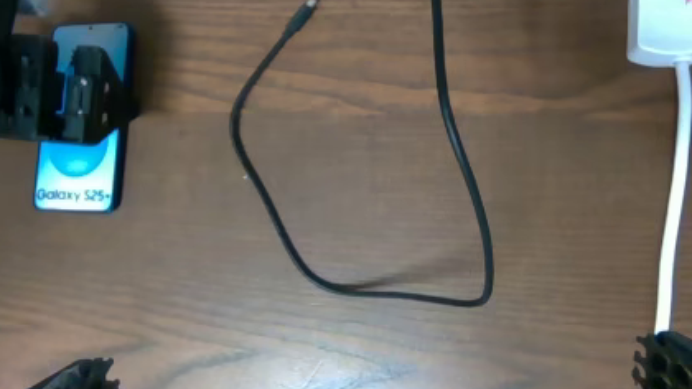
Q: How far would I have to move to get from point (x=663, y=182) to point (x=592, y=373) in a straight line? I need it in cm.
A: 13.5
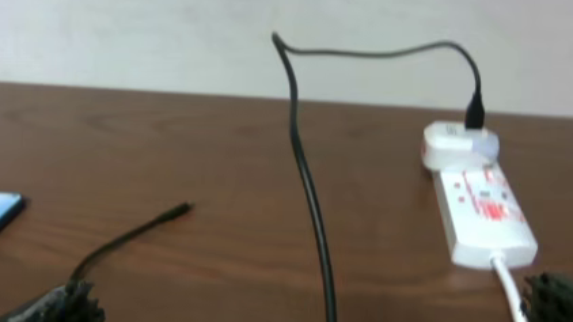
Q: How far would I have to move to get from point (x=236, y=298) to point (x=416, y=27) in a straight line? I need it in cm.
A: 41.2
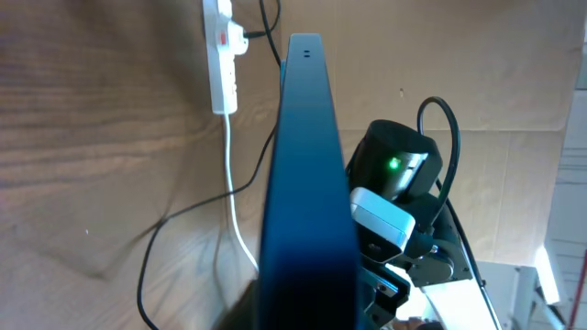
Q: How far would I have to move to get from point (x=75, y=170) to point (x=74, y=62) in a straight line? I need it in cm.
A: 10.2
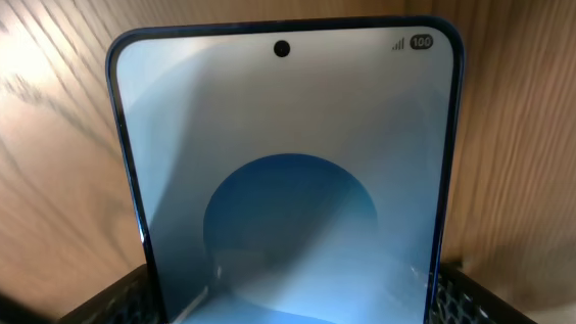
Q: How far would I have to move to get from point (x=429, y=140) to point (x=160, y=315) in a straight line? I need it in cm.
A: 8.4
